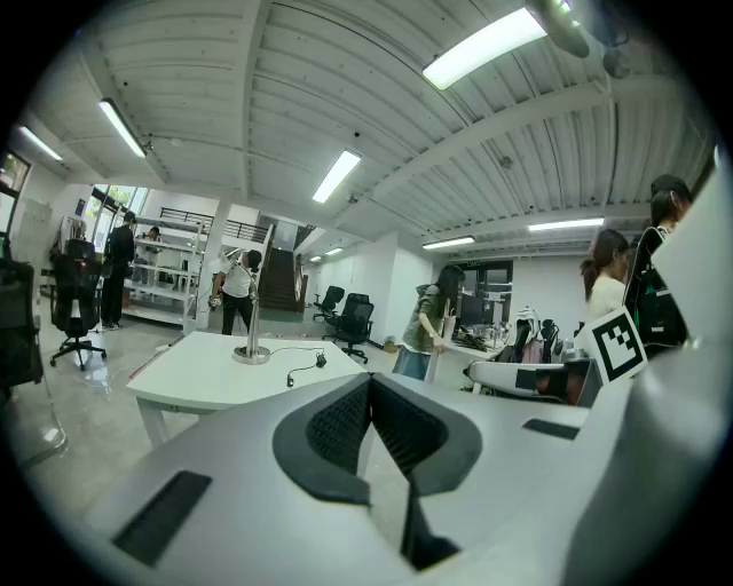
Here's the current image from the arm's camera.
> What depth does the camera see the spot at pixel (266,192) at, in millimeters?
Depth: 2960 millimeters.
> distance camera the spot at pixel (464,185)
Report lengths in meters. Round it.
Depth: 2.10 meters.
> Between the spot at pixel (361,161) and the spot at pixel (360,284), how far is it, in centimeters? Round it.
It's about 319 centimeters.
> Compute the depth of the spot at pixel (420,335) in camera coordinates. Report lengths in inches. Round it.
About 54 inches from the camera.
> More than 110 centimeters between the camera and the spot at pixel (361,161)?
Yes
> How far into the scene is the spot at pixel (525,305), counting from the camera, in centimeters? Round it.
Roughly 335 centimeters from the viewpoint.
